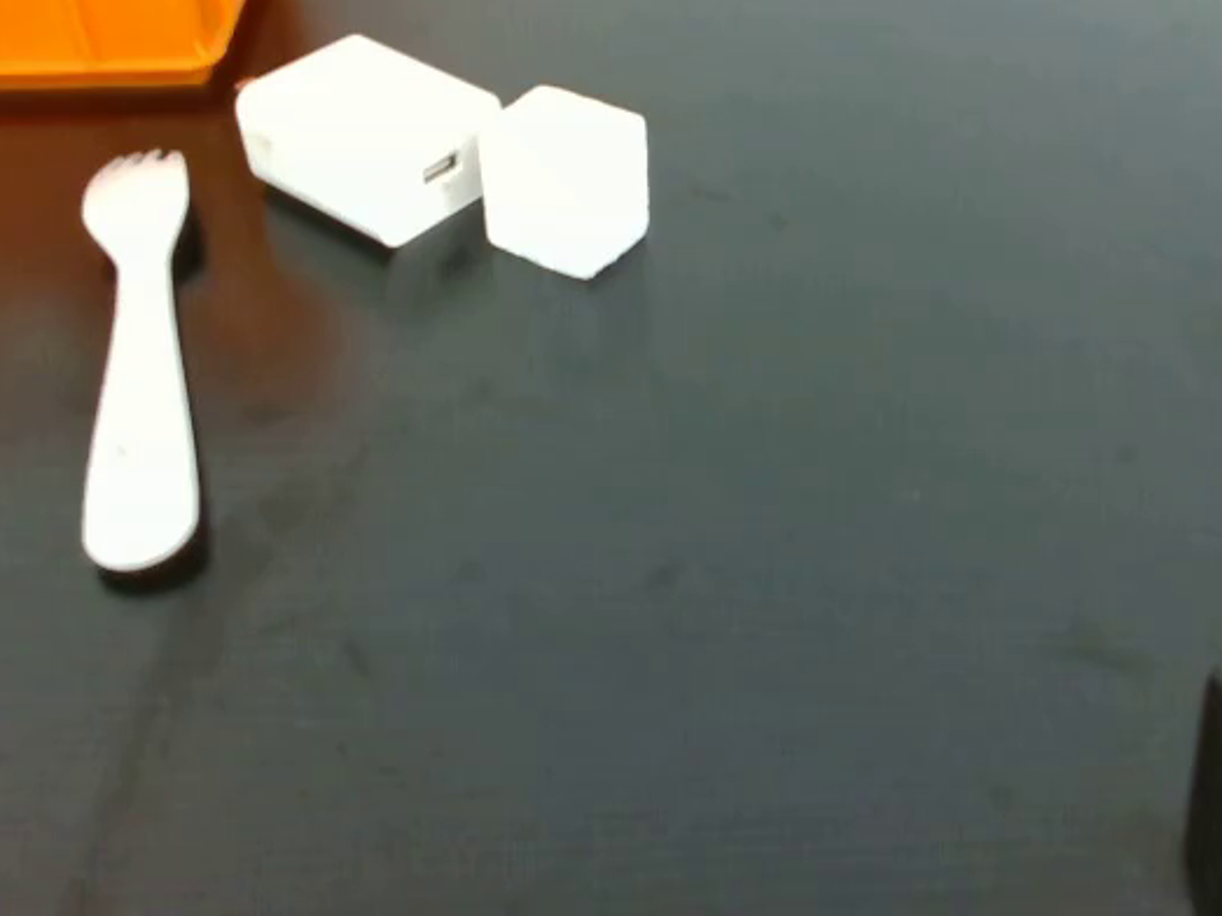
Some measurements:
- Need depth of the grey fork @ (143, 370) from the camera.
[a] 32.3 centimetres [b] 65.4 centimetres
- [a]
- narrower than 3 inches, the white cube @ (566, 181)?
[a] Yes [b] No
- [a]
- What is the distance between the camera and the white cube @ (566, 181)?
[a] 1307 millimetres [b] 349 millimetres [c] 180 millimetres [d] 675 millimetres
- [b]
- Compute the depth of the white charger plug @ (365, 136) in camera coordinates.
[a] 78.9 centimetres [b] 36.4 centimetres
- [b]
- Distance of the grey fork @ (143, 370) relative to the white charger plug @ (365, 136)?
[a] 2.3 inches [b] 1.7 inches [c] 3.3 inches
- [c]
